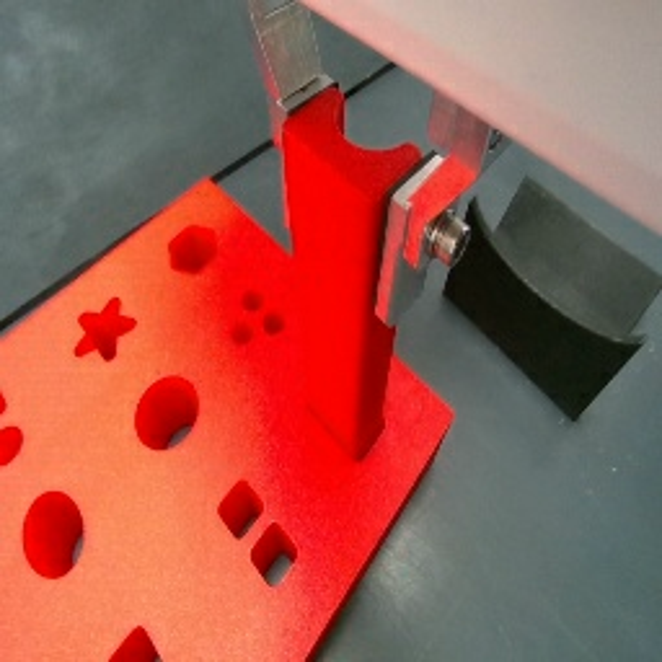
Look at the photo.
Quick one: depth of the point at (642, 288)? Round it. 30 centimetres
Report the depth value at the point at (544, 358). Round it. 28 centimetres
Depth of the point at (531, 386) from the viewer? Round it. 30 centimetres
I'm wondering how far the point at (275, 396) is from the point at (531, 386). Round it. 19 centimetres
how far apart the point at (544, 358) and the point at (448, 446)
Round it. 8 centimetres
